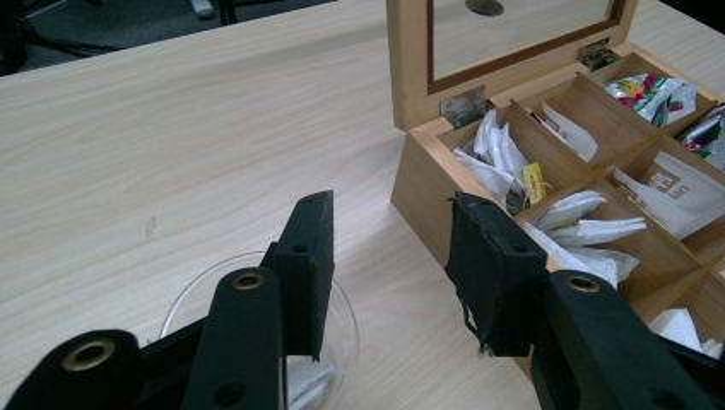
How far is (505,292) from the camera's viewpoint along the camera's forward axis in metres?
0.08

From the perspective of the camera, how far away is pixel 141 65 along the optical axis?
0.36 meters

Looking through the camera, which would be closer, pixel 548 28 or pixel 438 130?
pixel 438 130

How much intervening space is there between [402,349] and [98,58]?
39.0 centimetres

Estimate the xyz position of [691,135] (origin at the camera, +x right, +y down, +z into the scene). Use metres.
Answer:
(0.218, -0.046, 0.243)

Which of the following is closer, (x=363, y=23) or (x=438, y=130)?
(x=438, y=130)

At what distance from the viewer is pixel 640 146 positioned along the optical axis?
23.6 cm

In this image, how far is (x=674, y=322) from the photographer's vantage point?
0.18 meters

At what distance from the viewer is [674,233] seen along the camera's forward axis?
230mm

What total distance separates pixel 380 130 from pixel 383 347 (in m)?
0.19

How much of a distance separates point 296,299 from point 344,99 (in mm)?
301

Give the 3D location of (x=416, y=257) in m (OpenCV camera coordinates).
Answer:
(0.038, 0.036, 0.261)

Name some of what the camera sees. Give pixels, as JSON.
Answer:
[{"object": "small clear glass dish", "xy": [346, 328]}]

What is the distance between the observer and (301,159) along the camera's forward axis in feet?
1.00

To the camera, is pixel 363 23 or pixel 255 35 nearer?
pixel 255 35

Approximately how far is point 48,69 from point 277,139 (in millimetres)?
237

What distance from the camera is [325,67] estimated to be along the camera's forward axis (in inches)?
14.90

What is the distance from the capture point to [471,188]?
20.4cm
